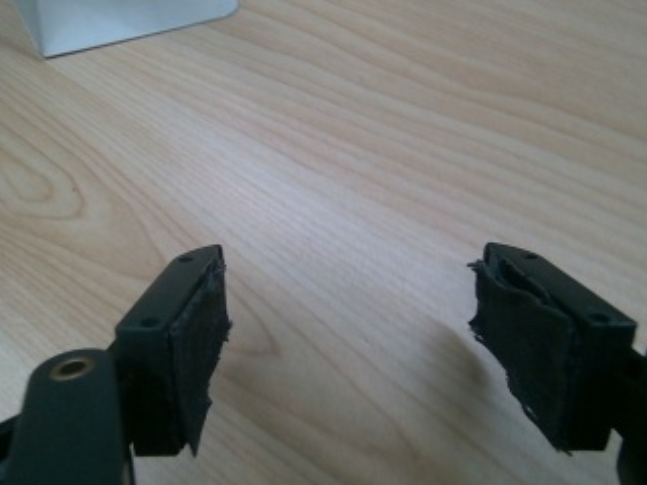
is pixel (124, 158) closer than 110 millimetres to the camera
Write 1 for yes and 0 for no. 0
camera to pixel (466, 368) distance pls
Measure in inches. 4.3
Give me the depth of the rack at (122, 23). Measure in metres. 0.190
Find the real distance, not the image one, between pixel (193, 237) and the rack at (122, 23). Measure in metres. 0.122
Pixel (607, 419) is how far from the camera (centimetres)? 6.8
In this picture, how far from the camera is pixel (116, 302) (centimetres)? 11.7
